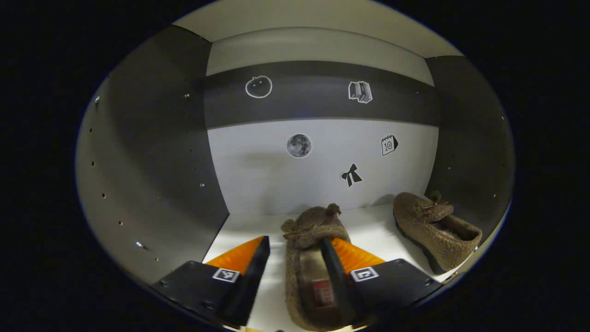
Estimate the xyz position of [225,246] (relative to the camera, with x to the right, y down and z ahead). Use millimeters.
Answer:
(-117, 149, 196)

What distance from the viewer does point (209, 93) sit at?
199 mm

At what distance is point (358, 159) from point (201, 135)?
279 mm

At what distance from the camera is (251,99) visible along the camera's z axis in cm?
20.8

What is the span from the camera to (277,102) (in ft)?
0.688

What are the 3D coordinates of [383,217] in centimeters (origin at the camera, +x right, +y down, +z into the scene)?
(18.1, 11.2, 24.6)

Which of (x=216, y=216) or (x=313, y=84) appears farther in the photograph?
(x=216, y=216)

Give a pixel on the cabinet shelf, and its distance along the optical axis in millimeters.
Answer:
(258, 226), 257 millimeters

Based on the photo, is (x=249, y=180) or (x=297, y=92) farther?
(x=249, y=180)

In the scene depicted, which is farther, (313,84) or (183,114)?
(313,84)

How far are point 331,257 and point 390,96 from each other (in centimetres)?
29.1

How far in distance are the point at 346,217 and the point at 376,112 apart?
232 mm

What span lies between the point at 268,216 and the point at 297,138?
0.185m

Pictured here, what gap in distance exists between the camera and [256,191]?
27.0 centimetres

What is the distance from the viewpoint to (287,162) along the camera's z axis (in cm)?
24.8

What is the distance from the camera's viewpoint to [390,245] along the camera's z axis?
173 mm

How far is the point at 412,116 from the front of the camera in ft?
0.673

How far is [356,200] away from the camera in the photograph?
275 mm
